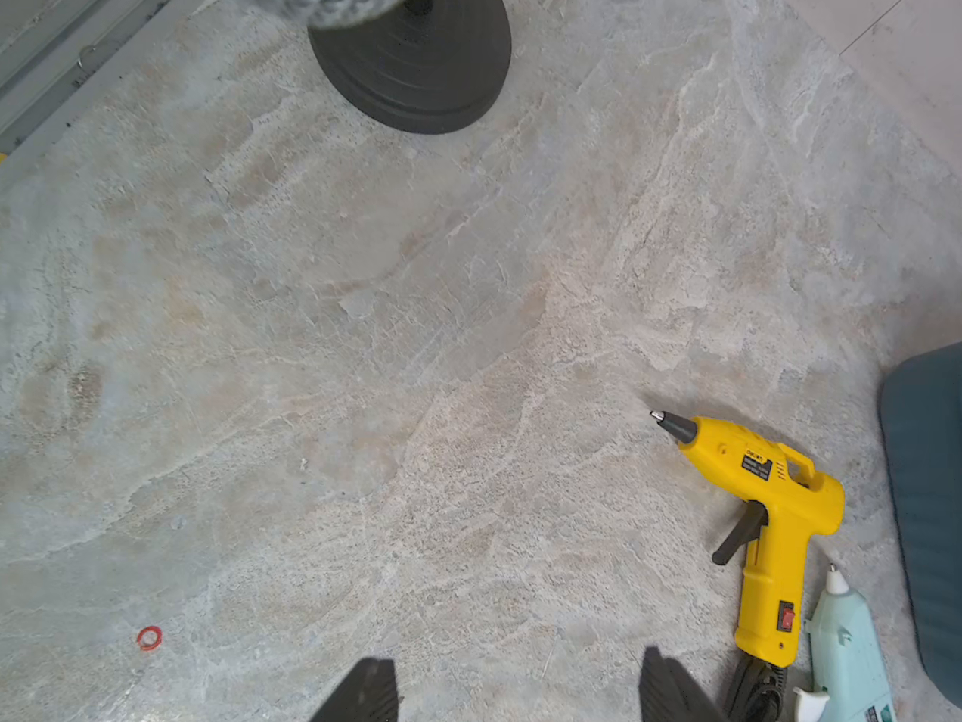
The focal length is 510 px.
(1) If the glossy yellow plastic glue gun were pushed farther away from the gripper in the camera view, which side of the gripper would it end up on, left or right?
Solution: right
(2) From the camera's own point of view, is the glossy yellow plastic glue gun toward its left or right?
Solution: right
